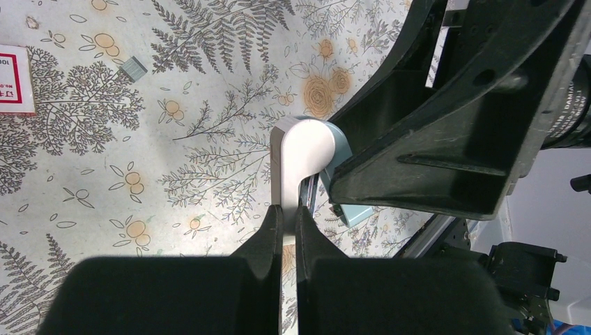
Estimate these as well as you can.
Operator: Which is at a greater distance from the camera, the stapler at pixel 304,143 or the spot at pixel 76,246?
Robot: The spot at pixel 76,246.
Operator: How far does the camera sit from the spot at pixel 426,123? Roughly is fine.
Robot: About 0.12 meters.
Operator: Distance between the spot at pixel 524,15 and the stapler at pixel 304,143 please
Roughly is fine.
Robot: About 0.10 meters.
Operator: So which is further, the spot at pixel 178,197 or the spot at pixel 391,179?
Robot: The spot at pixel 178,197.
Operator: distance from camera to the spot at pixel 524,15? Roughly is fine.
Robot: About 0.11 meters.
